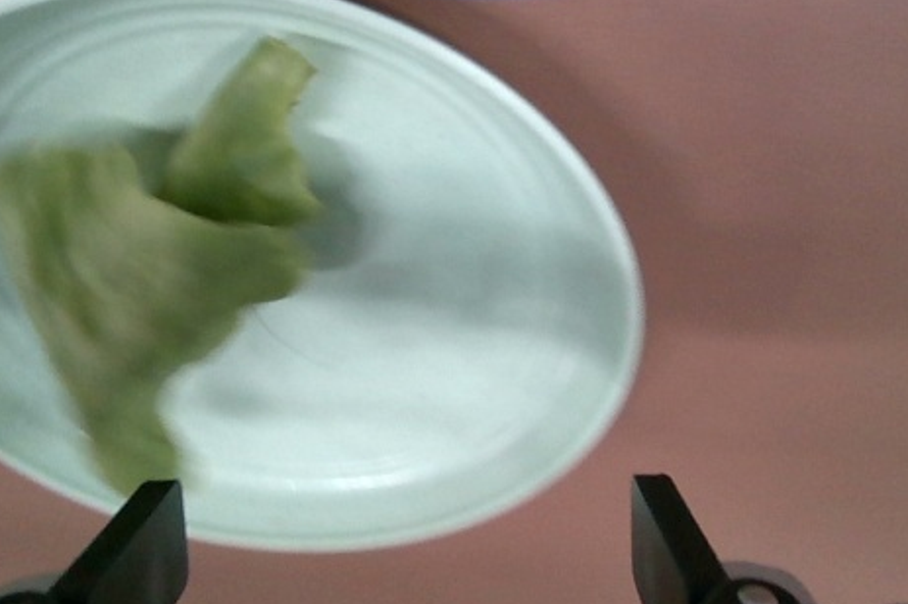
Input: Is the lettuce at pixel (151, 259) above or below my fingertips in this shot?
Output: above
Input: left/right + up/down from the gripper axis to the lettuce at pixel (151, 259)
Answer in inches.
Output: left by 2.4; up by 1.8
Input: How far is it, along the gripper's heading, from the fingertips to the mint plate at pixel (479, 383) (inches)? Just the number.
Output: 2.4
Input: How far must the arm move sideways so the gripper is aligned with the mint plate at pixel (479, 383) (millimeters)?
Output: right by 17
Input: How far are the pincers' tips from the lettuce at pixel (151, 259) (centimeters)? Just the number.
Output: 8.0
